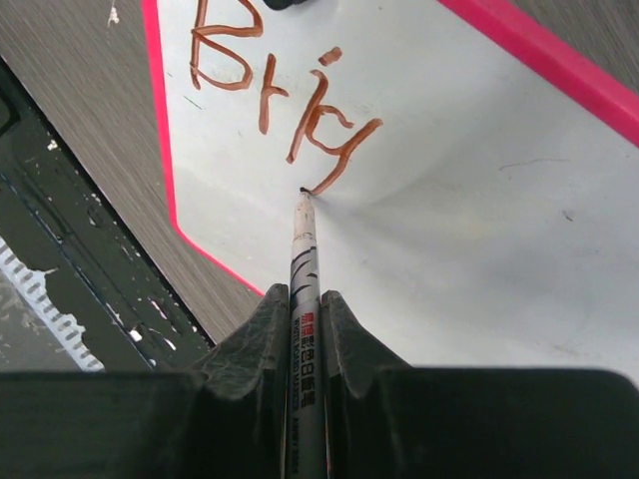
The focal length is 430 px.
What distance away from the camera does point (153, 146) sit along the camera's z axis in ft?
1.135

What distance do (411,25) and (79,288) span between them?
384 millimetres

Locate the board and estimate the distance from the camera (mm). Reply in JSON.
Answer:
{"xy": [516, 220], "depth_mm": 128}

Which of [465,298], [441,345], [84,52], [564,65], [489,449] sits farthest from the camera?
[84,52]

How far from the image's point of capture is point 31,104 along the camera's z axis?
35.5 centimetres

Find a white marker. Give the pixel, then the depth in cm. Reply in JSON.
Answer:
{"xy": [304, 249], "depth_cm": 15.2}

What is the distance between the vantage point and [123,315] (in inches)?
15.20

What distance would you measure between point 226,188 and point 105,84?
0.643 feet

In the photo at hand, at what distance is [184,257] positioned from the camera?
14.36 inches

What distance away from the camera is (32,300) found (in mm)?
395

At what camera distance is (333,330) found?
0.102m

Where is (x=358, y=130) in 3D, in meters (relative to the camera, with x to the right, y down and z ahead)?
(0.012, -0.033, 0.132)

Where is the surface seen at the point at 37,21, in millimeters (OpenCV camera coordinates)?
(-222, -172, 336)

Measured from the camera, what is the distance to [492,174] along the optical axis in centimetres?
11.9

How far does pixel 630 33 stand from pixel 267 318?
1.031 ft

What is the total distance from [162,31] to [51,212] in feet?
0.963

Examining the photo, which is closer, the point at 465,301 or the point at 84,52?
the point at 465,301

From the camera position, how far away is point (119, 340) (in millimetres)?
392

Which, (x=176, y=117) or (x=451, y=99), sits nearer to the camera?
(x=451, y=99)
